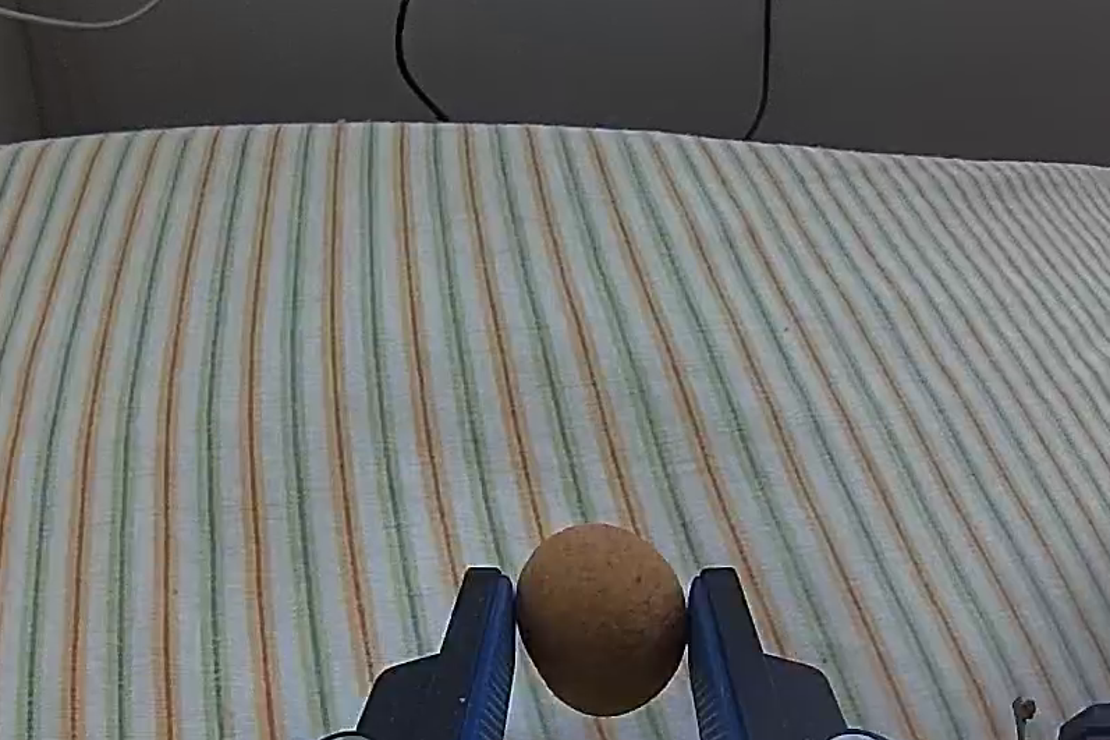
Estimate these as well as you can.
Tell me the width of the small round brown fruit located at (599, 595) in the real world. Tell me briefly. 0.023m wide.
